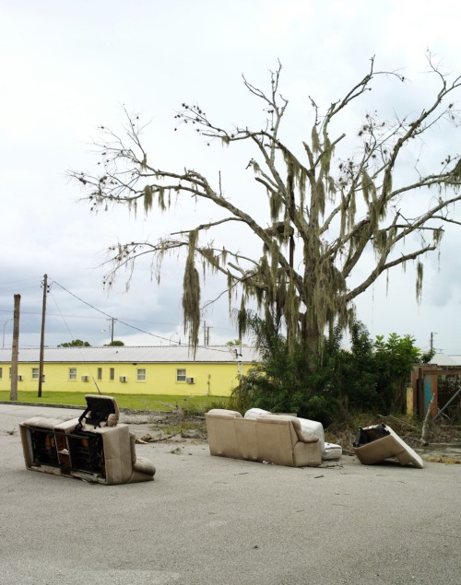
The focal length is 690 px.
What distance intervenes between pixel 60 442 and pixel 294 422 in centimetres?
418

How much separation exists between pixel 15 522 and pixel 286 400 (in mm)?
12181

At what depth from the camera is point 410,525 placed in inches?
284

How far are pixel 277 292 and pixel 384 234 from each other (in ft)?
12.3

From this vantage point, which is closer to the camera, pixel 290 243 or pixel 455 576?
pixel 455 576

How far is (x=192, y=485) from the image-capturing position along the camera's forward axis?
390 inches

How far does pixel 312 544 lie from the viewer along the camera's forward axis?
21.0ft

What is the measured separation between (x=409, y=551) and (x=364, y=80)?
1873 cm

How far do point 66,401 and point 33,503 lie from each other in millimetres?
27222

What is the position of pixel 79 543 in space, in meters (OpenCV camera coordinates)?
(-1.39, 2.31, 6.40)

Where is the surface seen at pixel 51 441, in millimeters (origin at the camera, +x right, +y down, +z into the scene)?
(-2746, 2287, 10633)

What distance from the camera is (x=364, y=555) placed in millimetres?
6016

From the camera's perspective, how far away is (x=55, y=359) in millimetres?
52562

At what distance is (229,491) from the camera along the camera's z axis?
9.34 meters

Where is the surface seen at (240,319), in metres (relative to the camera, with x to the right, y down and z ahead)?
(0.31, 0.86, 22.45)

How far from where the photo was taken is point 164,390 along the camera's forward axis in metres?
45.9

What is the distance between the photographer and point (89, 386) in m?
49.5

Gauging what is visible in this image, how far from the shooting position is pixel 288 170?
21.4 metres

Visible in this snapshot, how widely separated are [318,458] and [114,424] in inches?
174

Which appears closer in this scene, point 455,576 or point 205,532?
point 455,576

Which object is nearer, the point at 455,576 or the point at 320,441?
the point at 455,576

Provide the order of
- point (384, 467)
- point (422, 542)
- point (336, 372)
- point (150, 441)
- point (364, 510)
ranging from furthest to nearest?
point (336, 372)
point (150, 441)
point (384, 467)
point (364, 510)
point (422, 542)

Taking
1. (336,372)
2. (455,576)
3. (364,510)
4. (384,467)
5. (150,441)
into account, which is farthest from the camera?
(336,372)
